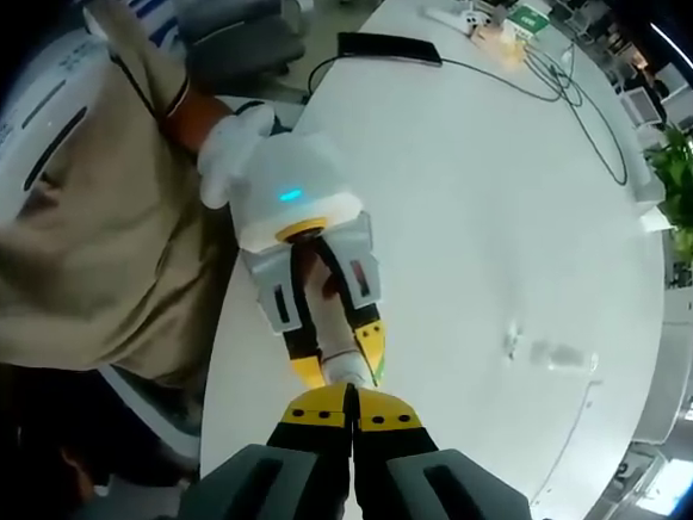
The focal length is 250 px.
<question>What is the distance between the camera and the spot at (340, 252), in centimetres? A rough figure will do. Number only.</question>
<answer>17</answer>
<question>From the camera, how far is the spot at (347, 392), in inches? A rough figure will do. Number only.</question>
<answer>4</answer>
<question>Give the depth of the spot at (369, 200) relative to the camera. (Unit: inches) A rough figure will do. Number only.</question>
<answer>10</answer>
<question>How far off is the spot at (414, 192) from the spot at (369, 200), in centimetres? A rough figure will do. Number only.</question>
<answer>5</answer>
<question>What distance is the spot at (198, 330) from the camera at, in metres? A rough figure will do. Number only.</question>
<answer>0.23</answer>
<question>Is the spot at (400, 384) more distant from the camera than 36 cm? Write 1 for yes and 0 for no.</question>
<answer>0</answer>
